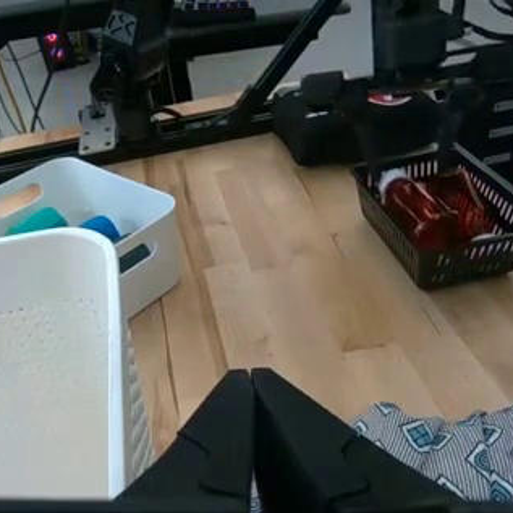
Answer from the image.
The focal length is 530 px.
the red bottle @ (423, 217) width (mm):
35
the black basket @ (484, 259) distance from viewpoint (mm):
428
